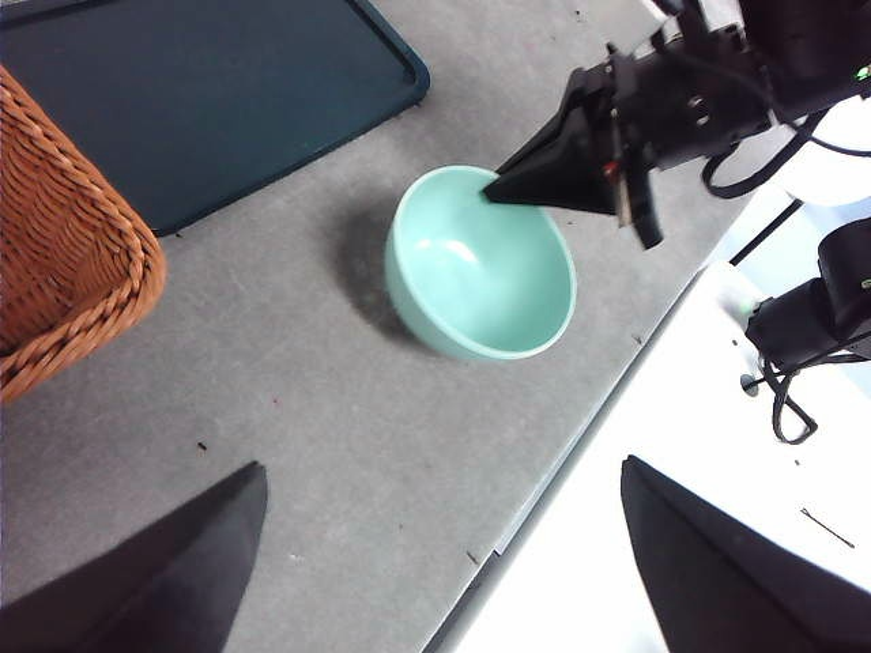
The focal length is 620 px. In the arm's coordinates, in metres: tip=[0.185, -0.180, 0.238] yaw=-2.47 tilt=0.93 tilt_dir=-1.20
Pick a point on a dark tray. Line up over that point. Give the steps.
Dark tray: pixel (206, 95)
Where the gripper would land: (284, 599)
Error right in the picture ≈ -0.086 m
Error up in the picture ≈ 0.286 m
Picture right, in the arm's axes = (cos(yaw), sin(yaw)) = (cos(-2.47), sin(-2.47)) = (-0.783, -0.622)
Picture up, in the arm's axes = (-sin(yaw), cos(yaw)) = (0.622, -0.783)
Move = error right × picture right + error up × picture up = -0.086 × (-0.783, -0.622) + 0.286 × (0.622, -0.783) = (0.245, -0.170) m
Target = tip + move = (0.185, -0.180) + (0.245, -0.170) = (0.430, -0.350) m
Length of the move = √(0.245² + (-0.170)²) = 0.298 m
Lined up already (within 0.02 m)? 0.298 ≥ 0.02, so no
